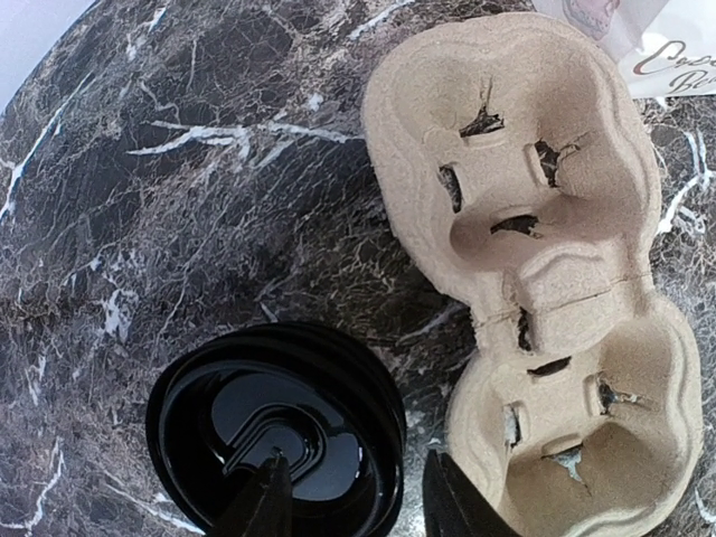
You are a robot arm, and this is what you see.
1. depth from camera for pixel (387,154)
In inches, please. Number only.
4.8
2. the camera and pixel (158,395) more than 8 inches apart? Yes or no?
no
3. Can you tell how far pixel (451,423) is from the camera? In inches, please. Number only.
4.6
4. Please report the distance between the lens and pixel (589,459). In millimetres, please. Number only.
138
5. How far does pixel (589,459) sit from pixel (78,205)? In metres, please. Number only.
0.313
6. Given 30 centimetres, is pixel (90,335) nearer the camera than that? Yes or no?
yes
